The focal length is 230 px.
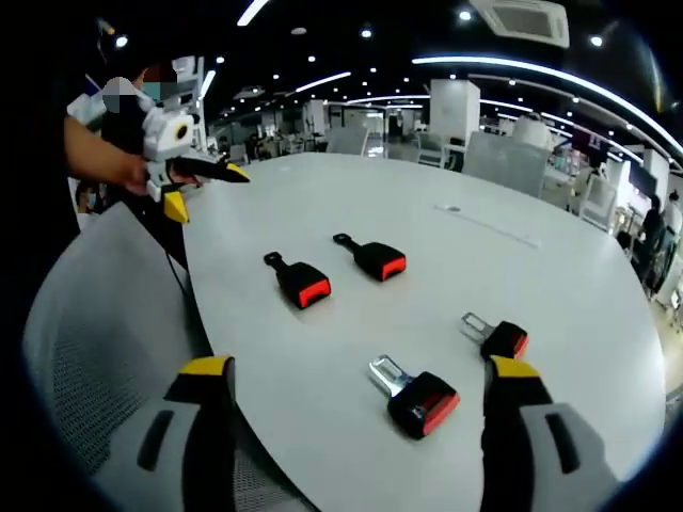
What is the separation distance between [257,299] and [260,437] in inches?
7.41

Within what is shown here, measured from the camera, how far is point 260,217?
0.544 meters

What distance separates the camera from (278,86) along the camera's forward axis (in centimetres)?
487.0

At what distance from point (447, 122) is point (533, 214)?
485.0cm

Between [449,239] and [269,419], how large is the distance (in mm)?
425

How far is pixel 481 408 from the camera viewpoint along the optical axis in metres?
0.153

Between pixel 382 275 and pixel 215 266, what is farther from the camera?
pixel 215 266

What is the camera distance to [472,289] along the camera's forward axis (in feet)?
0.968

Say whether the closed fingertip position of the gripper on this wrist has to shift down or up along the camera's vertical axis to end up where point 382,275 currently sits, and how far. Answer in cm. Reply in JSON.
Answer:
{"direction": "up", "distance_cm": 4.2}

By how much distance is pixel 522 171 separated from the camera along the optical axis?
31.14 inches

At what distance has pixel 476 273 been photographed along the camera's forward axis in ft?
1.073

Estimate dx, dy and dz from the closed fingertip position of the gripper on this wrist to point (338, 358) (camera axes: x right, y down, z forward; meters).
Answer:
(-0.014, 0.039, 0.091)

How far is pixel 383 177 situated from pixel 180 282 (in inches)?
31.34

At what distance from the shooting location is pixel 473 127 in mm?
3948

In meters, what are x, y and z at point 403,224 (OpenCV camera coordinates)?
(0.120, -0.080, 0.480)

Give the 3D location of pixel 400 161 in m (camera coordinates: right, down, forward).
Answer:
(0.308, -0.595, 1.231)

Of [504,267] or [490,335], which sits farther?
[504,267]

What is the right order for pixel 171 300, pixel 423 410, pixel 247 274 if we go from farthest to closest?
pixel 247 274 → pixel 171 300 → pixel 423 410

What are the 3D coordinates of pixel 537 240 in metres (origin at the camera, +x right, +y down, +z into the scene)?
(0.482, -0.053, 0.427)

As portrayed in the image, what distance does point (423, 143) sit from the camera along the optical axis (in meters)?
2.939

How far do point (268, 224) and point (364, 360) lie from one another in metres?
0.398

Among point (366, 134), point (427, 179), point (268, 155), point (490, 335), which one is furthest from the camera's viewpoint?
point (268, 155)

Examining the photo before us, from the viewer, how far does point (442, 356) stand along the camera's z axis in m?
0.210

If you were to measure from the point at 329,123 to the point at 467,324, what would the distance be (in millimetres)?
7135

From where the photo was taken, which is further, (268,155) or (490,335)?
(268,155)

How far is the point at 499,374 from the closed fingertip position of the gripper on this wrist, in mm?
82

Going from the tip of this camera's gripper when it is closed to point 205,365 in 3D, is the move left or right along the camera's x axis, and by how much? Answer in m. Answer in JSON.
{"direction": "left", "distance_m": 0.070}
